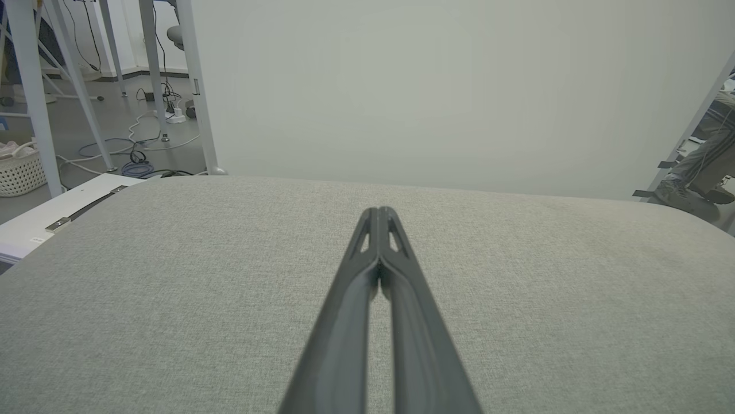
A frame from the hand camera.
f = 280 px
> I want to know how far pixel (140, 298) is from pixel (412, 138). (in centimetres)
58.0 centimetres
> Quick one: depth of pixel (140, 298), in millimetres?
241 millimetres
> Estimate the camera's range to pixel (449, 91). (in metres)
0.616 metres
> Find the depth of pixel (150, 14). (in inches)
42.7 inches
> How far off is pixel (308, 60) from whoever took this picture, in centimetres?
58.2 centimetres
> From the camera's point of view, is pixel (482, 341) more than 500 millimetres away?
nope
